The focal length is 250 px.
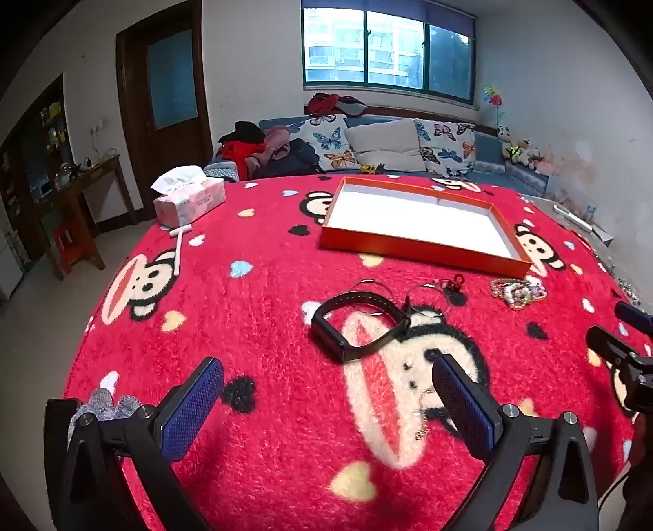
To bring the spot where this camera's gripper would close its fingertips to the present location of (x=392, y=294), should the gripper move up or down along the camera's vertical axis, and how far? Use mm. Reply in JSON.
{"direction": "up", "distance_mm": 23}

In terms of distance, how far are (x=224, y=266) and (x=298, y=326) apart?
0.141 meters

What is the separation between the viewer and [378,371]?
0.198 metres

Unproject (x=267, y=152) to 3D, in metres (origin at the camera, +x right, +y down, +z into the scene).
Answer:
(-0.372, -0.821, 1.389)

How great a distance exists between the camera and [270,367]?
20.2cm

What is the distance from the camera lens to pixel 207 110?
1.506 metres

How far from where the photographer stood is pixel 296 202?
1.440 feet

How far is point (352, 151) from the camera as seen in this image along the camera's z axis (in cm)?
166.8

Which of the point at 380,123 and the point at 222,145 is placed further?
the point at 380,123

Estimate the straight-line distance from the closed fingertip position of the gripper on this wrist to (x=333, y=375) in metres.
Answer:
0.077

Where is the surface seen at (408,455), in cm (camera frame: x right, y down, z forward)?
(5.8, 12.3, 14.3)

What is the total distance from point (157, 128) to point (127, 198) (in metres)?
0.758

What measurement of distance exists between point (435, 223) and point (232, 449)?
1.338 feet

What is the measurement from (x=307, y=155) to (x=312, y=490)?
1603mm

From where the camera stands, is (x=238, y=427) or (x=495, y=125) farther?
(x=495, y=125)

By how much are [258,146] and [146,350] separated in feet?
4.925

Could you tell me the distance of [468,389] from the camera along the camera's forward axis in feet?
0.242

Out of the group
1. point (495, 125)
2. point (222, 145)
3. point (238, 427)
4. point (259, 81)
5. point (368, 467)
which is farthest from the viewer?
point (495, 125)

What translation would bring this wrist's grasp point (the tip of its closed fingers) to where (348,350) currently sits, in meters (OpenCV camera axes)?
(0.017, 0.018, 0.065)

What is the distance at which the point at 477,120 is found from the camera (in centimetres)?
217.8

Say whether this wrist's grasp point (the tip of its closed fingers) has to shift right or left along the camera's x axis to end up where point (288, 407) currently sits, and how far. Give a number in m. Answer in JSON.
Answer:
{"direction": "left", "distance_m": 0.029}

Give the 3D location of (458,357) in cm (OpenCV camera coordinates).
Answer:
(12.1, 6.7, 20.2)

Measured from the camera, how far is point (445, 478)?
0.124 m

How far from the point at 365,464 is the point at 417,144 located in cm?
207.6

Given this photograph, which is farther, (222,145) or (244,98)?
(244,98)

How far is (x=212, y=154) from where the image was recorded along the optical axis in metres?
1.762

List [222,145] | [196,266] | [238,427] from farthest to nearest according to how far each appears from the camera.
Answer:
[222,145]
[196,266]
[238,427]
